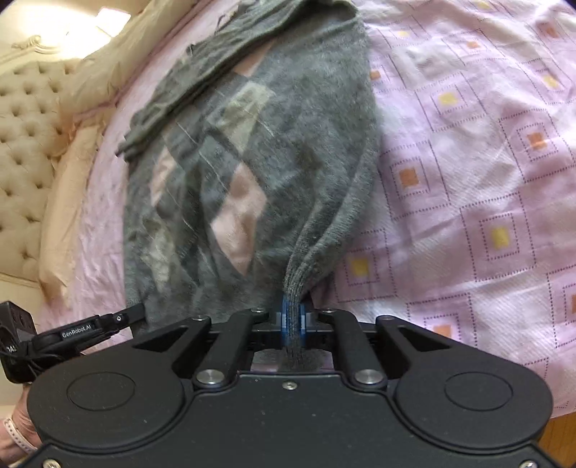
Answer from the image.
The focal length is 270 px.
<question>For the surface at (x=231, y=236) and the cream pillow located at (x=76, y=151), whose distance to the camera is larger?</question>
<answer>The cream pillow located at (x=76, y=151), by depth.</answer>
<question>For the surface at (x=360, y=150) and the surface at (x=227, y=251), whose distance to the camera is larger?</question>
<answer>The surface at (x=227, y=251), by depth.</answer>
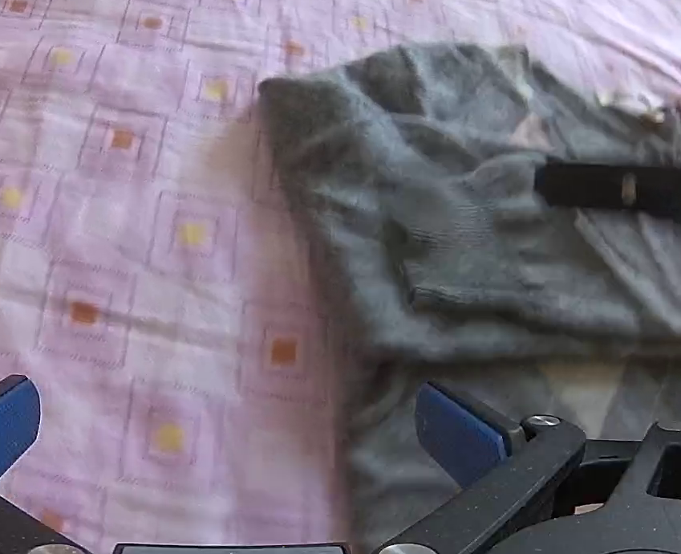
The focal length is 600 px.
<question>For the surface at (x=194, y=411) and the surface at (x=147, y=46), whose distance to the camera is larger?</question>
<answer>The surface at (x=147, y=46), by depth.</answer>
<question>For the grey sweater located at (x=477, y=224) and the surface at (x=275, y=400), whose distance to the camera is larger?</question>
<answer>The grey sweater located at (x=477, y=224), by depth.</answer>
